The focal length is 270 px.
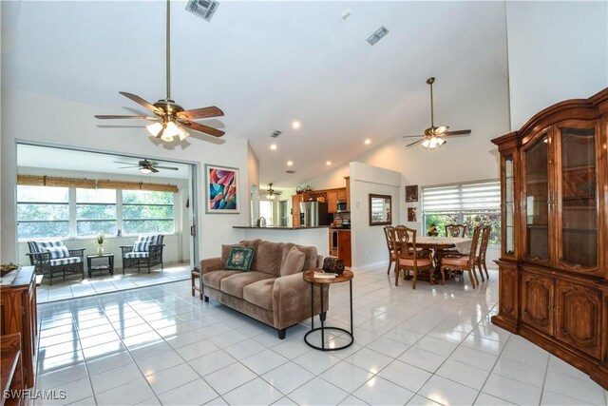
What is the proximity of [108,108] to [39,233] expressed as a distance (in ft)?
13.5

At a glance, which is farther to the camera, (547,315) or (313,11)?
(313,11)

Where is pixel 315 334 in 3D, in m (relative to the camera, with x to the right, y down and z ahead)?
(0.13, 1.43, 2.97)

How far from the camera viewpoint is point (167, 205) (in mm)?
7922

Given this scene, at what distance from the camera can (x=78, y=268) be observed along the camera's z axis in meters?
5.90

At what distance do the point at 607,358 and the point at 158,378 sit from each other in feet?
11.4

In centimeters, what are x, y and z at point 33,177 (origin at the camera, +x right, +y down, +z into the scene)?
(-587, -56, 592)

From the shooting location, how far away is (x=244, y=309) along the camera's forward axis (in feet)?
10.7

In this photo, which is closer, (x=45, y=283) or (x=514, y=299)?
(x=514, y=299)

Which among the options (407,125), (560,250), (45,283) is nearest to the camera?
(560,250)

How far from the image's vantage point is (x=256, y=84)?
176 inches

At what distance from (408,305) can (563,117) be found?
2.73 metres

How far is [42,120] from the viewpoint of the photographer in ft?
12.4

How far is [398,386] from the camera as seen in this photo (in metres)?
2.04

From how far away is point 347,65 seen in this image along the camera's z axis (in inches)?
176

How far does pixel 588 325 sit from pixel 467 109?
18.5 ft

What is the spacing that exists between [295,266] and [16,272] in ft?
8.93

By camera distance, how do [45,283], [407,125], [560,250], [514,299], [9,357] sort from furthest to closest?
1. [407,125]
2. [45,283]
3. [514,299]
4. [560,250]
5. [9,357]

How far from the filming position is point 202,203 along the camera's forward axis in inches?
213

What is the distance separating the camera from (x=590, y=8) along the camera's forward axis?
2594 mm

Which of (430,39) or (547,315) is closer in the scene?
(547,315)

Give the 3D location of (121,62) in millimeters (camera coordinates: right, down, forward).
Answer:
(-2334, -1794, 3482)

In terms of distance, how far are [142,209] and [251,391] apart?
6.94 meters
